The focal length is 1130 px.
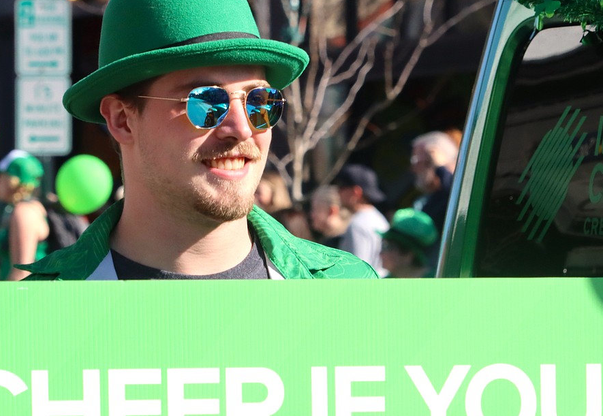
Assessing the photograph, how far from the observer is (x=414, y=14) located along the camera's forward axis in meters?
14.1

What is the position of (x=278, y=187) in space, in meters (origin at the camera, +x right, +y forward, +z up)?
(-0.17, 8.38, 0.15)

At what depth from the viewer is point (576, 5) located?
266 centimetres

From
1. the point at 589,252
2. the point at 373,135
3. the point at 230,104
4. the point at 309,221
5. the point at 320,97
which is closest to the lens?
the point at 230,104

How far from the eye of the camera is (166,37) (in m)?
2.16

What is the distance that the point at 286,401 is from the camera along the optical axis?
1863 millimetres

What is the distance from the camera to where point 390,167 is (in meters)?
14.5

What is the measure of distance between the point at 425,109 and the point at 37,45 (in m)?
7.14

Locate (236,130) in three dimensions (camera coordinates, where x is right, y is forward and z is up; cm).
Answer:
(-13, 217, 15)

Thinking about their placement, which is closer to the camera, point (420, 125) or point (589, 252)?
point (589, 252)

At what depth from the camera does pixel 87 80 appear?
224cm

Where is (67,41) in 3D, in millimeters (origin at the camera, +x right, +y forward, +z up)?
(-1691, 8145, 1204)

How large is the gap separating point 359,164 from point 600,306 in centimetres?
1288

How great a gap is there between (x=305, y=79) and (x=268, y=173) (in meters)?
5.19

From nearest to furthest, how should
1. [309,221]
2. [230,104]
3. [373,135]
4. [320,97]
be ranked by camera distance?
[230,104], [309,221], [320,97], [373,135]

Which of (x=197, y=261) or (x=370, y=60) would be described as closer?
(x=197, y=261)

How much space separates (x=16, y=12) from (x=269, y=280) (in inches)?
259

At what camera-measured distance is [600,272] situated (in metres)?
2.99

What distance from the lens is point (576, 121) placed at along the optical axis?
296 centimetres

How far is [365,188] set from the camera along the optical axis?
827 centimetres

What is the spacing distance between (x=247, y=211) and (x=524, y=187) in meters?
1.13

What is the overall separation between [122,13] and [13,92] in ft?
60.3

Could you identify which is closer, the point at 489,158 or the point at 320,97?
the point at 489,158
